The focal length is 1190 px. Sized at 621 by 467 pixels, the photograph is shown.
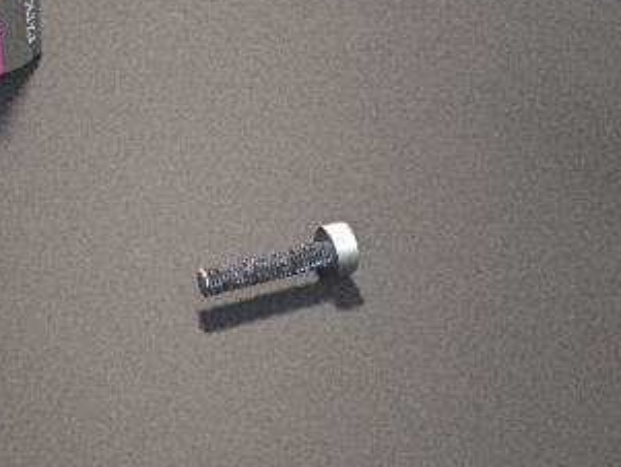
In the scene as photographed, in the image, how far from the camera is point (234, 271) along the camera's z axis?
49.3 centimetres

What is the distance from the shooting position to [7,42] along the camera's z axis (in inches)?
24.76

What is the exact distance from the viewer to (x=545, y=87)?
67.6 centimetres

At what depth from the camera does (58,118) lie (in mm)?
613

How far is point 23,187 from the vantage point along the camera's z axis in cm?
56.0

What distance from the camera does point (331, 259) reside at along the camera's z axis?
51.1 cm

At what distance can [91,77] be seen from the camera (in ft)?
2.14
